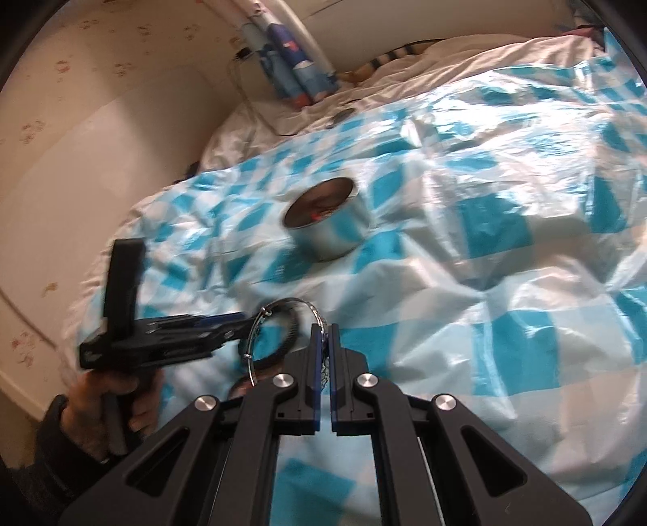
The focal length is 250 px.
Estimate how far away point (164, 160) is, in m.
0.79
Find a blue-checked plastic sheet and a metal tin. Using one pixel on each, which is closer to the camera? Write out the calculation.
Blue-checked plastic sheet: pixel (495, 283), depth ~ 14.9 cm
Metal tin: pixel (328, 219), depth ~ 23.7 cm
Comparison: 14.9 < 23.7
Closer: blue-checked plastic sheet
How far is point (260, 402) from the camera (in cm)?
6.6
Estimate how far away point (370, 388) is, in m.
0.07
